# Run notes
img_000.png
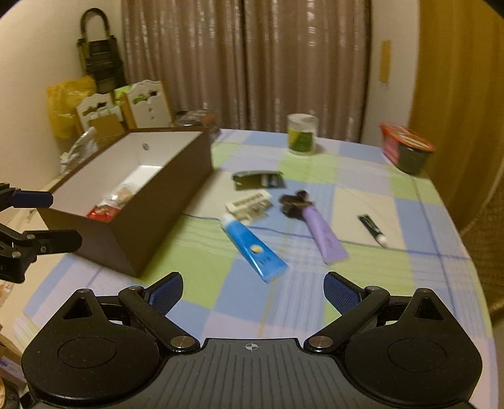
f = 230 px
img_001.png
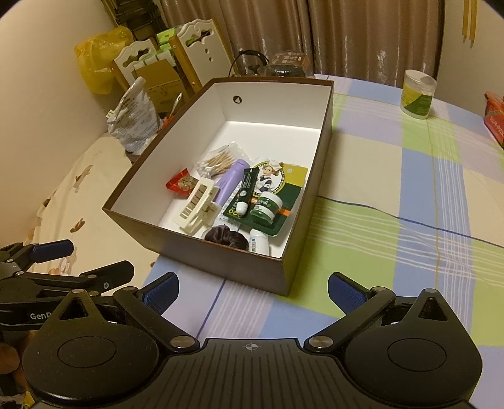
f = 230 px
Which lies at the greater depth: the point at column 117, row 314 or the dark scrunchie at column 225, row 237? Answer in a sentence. I'd go with the dark scrunchie at column 225, row 237.
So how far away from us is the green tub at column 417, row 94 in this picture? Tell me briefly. 38.1 centimetres or so.
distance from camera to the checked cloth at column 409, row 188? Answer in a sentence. The depth is 33.7 centimetres.
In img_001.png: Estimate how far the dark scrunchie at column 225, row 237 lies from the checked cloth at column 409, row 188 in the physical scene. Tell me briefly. Estimated: 31.7 centimetres.
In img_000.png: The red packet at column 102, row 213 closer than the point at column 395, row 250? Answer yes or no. no
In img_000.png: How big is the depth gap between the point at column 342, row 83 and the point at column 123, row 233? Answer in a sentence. I'd say 99.0 centimetres.
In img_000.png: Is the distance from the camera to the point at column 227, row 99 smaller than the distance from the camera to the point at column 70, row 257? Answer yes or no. no
